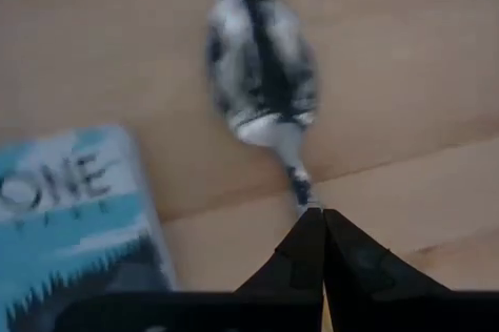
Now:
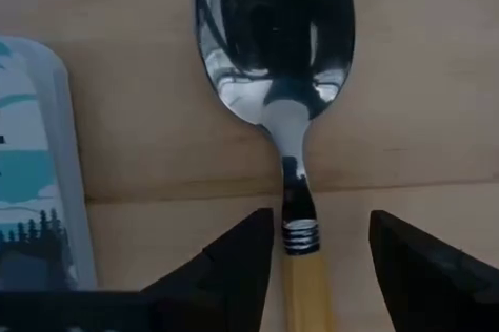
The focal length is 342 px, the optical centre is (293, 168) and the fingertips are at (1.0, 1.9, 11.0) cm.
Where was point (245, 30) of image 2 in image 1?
[246, 88]
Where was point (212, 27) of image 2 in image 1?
[223, 92]
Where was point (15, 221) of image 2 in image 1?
[122, 241]
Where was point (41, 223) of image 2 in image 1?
[139, 239]
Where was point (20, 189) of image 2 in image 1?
[122, 219]
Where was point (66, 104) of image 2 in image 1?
[140, 160]
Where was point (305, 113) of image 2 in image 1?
[297, 130]
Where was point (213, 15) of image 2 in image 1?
[222, 84]
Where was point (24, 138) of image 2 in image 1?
[121, 186]
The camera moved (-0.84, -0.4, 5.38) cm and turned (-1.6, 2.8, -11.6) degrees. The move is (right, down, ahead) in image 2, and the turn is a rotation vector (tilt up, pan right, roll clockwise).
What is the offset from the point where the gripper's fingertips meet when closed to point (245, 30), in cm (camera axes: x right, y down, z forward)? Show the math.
Match in image 1: (246, 88)
Lens distortion: small
With the camera's turn undone = (246, 88) rotated by (1.6, -2.8, 11.6) degrees = (247, 68)
Shift in y = 68 - 30 = 38 px
Pixels from centre = 68 - 168 = -100 px
Depth = (focal length * move down - pixels from centre * move ahead) / shift = (342 * (-0.4) - (-100) * 5.38) / 38 = (-136.8 - (-538)) / 38 = 401.2 / 38 = 10.6 cm
Right of the camera = (x - centre x) * depth / focal length = (245 - 293) * 10.6 / 342 = -1.5 cm
Down from the camera = (y - centre y) * depth / focal length = (30 - 168) * 10.6 / 342 = -4.3 cm
From the fingertips = (right, down, depth) - fingertips = (-1.5, -4.3, 10.6) - (1.0, 1.9, 11.0) = (-2.5, -6.2, -0.4) cm
Is that point where the fingertips would close? no
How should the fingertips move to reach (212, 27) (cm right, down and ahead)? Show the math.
Match in image 1: (223, 92)
Lens distortion: small
With the camera's turn undone = (223, 92) rotated by (1.6, -2.8, 11.6) degrees = (223, 67)
Shift in y = 67 - 27 = 40 px
Pixels from centre = 67 - 168 = -101 px
Depth = (focal length * move down - pixels from centre * move ahead) / shift = (342 * (-0.4) - (-101) * 5.38) / 40 = (-136.8 - (-543.38)) / 40 = 406.58 / 40 = 10.2 cm
Right of the camera = (x - centre x) * depth / focal length = (212 - 293) * 10.2 / 342 = -2.4 cm
Down from the camera = (y - centre y) * depth / focal length = (27 - 168) * 10.2 / 342 = -4.2 cm
From the fingertips = (right, down, depth) - fingertips = (-2.4, -4.2, 10.2) - (1.0, 1.9, 11.0) = (-3.4, -6.1, -0.8) cm
Is that point where the fingertips would close? no
